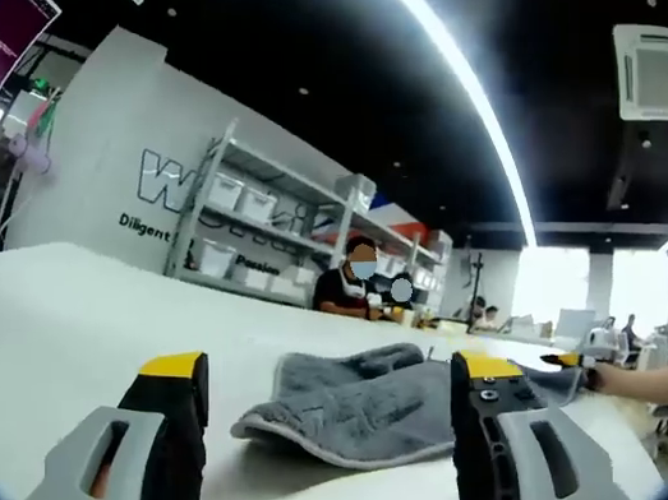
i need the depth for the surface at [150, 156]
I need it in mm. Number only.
2020
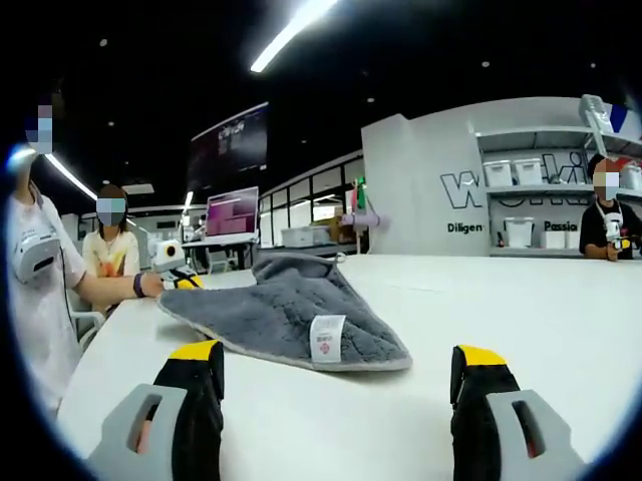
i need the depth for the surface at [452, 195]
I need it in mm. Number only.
2329
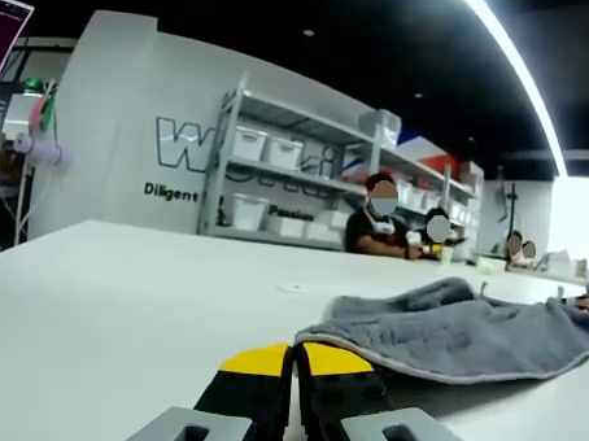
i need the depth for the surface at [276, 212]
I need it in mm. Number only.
2984
